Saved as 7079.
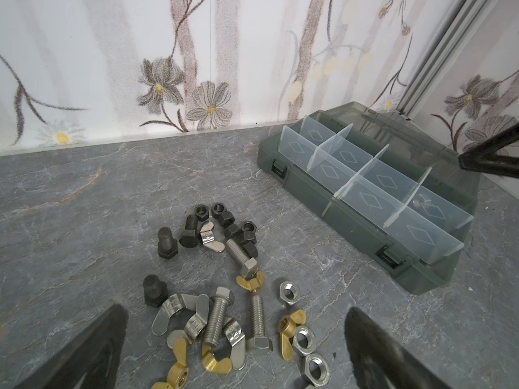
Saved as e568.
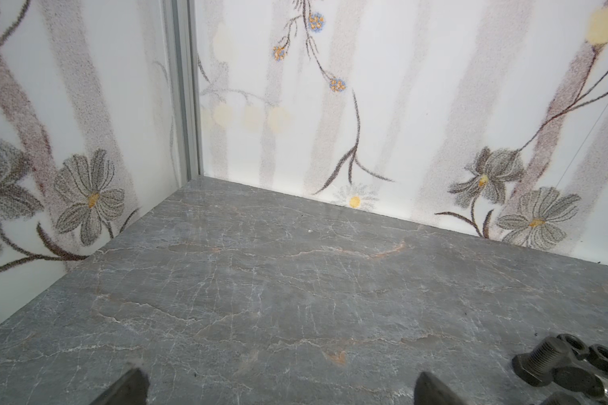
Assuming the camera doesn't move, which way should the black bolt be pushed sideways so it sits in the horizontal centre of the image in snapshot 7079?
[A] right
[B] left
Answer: [A] right
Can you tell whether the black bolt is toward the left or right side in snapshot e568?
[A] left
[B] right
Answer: [B] right
